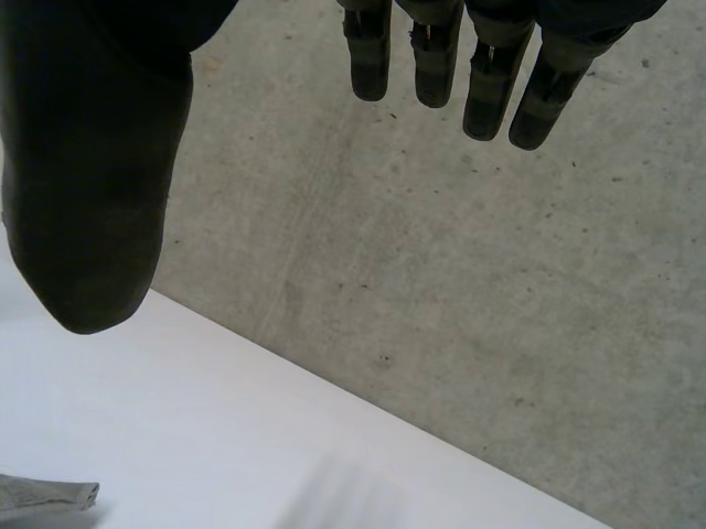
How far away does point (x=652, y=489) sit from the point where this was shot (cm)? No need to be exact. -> Approx. 60 cm.
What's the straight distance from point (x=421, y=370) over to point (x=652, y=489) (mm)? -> Approx. 349 mm.
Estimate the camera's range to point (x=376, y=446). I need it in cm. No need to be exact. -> Approx. 57 cm.
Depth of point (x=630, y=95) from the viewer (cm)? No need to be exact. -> Approx. 57 cm.
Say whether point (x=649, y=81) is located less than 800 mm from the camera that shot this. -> Yes.
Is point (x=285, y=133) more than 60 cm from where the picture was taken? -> Yes.
